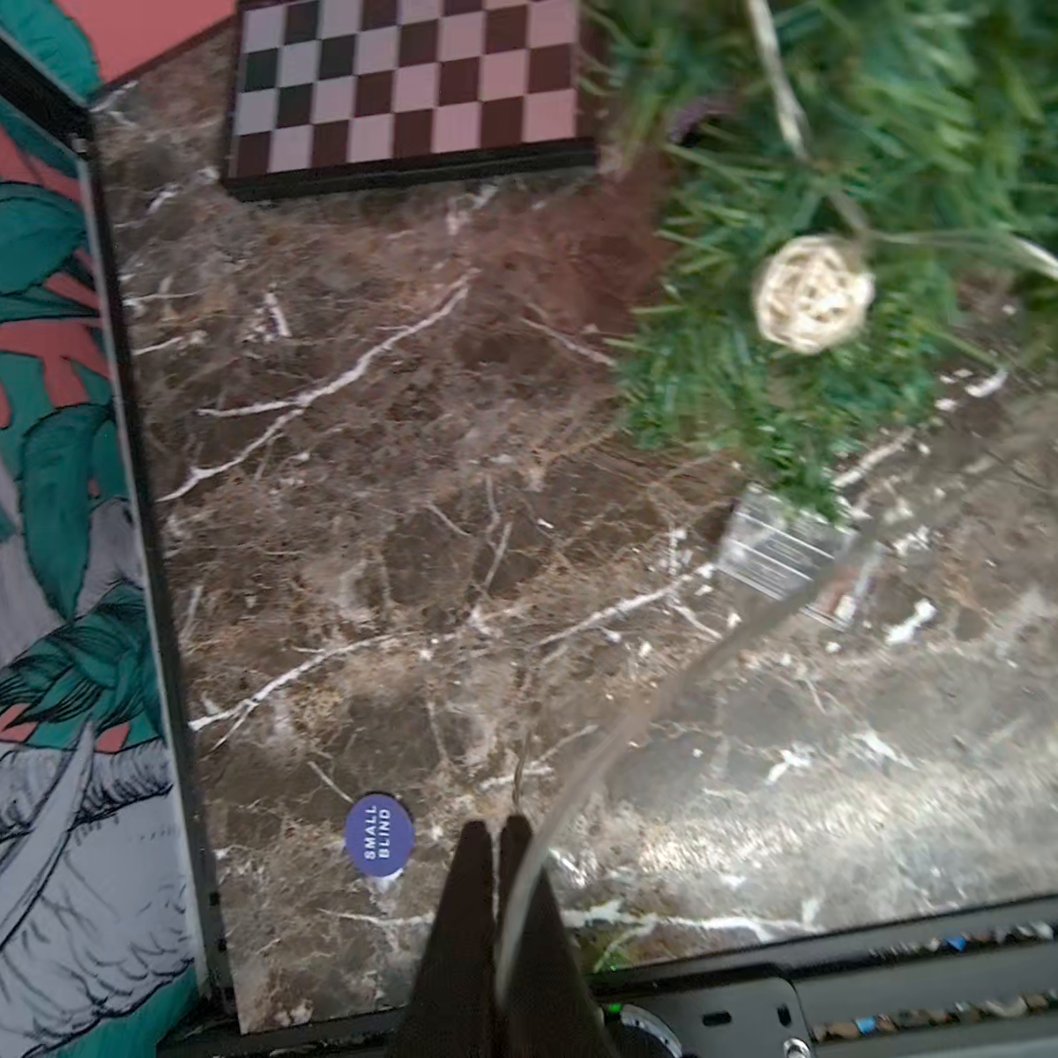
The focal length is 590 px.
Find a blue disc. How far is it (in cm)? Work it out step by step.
Location: (378, 836)
Endpoints: (344, 835), (414, 835)
Span in the image = 414 − 344 = 70 px
True span ≈ 4.8 cm
Distance = focal length × true span / span in the image = 590 × 4.8 / 70 = 40.5 cm
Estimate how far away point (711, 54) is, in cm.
14.3
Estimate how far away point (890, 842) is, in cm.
32.4
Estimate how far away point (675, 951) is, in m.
0.341
